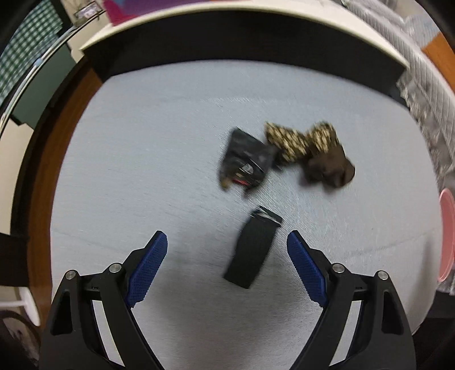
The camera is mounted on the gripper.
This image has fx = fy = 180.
Looking at the black wrapper, how wide is it? (in cm) -> 2.6
Estimate depth: the black wrapper. (in cm) -> 12.0
